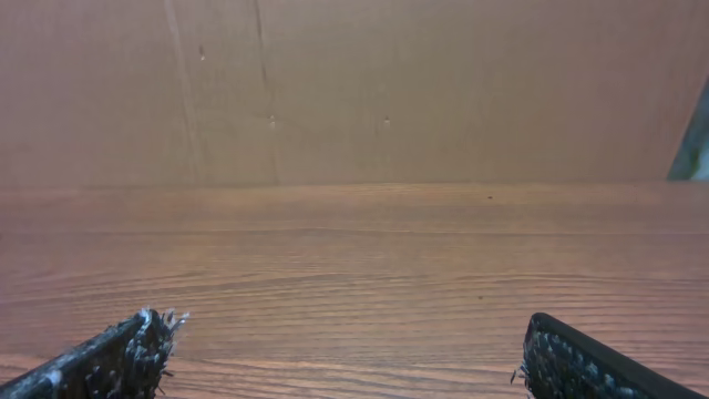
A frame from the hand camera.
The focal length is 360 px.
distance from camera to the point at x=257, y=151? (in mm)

Maybe 630 mm.

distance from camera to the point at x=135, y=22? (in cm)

That's 55.6 cm.

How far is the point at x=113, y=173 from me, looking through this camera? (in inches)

26.2 in from the camera.

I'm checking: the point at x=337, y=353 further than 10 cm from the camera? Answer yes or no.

yes

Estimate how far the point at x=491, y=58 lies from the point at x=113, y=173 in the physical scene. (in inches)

Somewhere around 27.1 in.

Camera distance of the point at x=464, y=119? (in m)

It's about 0.586 m away.

